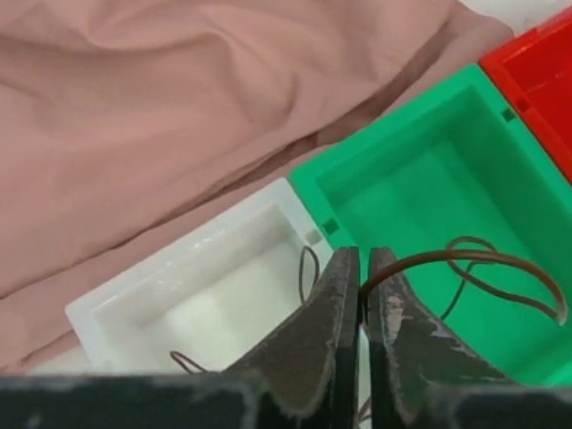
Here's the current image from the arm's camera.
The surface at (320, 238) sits 0.31 metres from the camera.
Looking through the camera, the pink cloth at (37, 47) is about 0.40 metres away.
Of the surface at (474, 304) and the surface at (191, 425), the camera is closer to the surface at (191, 425).
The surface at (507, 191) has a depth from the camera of 0.36 metres.
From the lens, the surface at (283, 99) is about 0.40 metres away.
